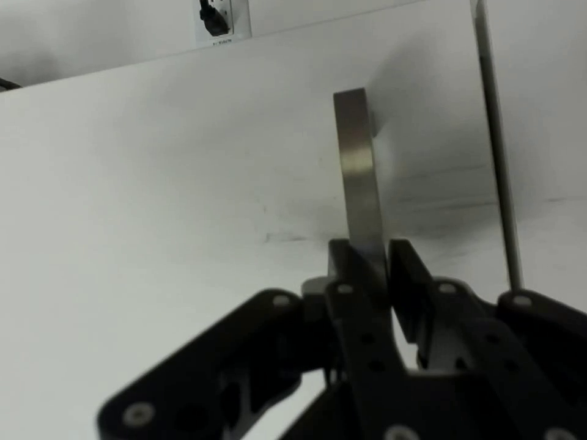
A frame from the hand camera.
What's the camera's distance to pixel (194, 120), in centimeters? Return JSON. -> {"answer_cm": 21.9}
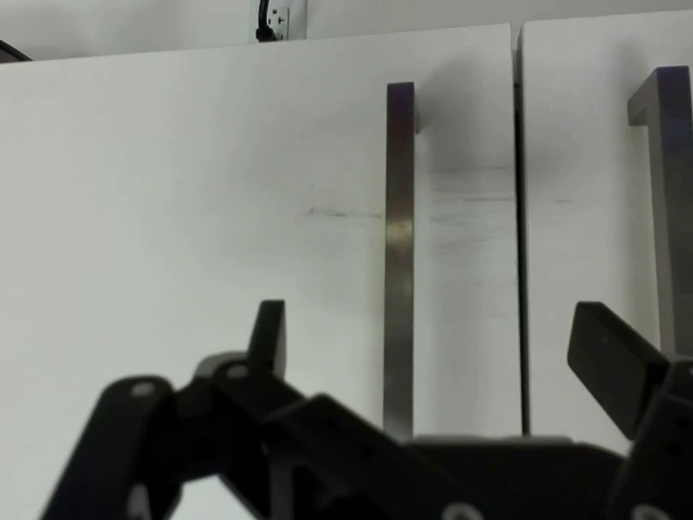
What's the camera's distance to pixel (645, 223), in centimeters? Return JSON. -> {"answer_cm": 23.8}
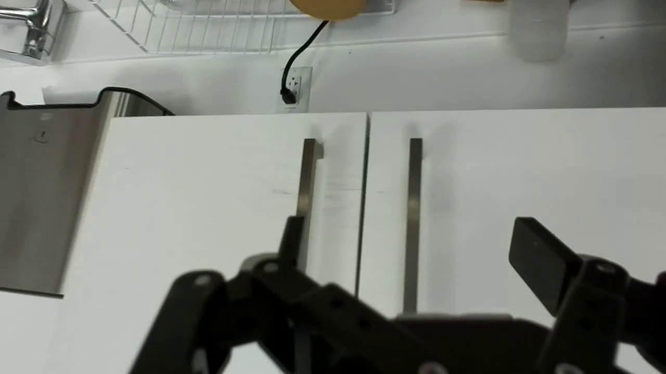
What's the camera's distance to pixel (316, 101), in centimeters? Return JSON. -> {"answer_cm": 82.8}
